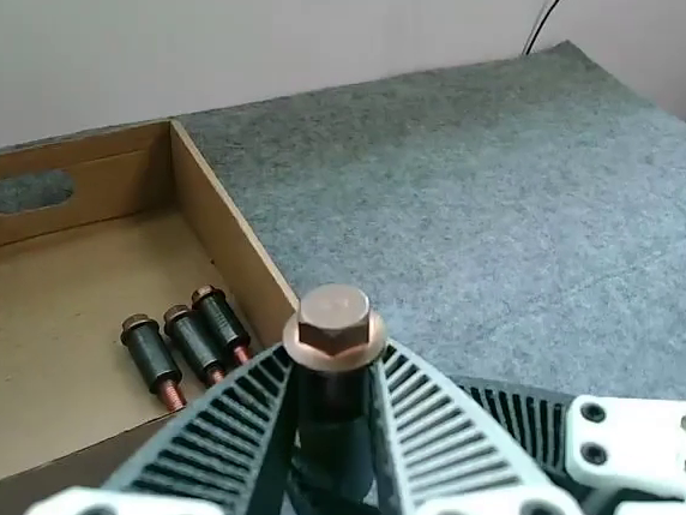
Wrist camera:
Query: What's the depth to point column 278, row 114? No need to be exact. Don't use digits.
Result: fifty centimetres
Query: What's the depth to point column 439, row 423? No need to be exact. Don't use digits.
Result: nine centimetres
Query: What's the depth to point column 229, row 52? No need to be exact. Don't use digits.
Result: forty-five centimetres
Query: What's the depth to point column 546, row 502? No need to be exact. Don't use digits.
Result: seven centimetres
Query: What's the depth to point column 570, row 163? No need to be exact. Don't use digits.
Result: fifty centimetres
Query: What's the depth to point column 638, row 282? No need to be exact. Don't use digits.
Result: forty centimetres
